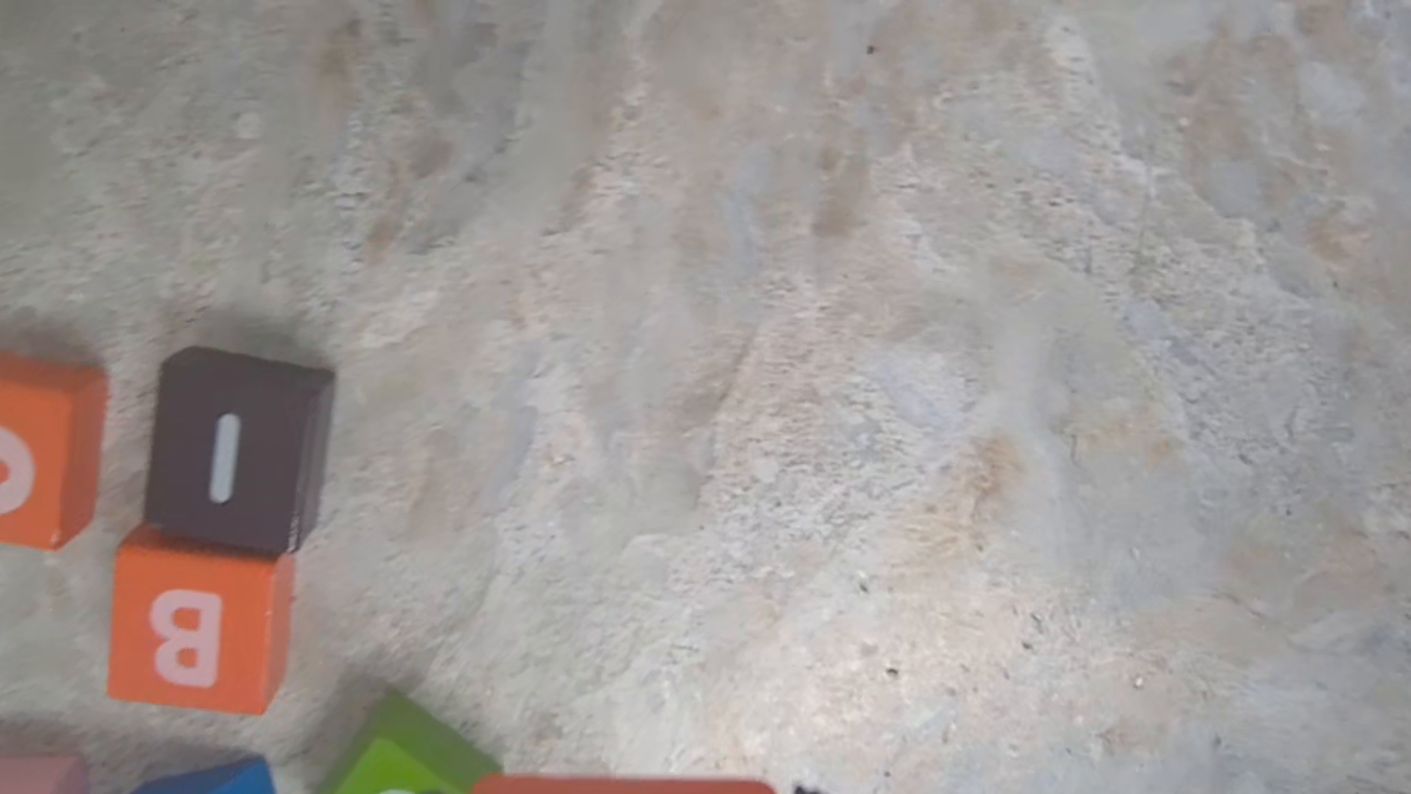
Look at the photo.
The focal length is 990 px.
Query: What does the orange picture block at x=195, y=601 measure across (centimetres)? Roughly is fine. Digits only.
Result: 3
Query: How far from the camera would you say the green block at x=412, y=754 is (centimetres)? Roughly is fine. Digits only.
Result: 19
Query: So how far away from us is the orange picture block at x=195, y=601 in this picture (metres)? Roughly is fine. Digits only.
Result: 0.18
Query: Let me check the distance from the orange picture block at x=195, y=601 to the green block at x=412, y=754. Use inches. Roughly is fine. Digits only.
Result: 2
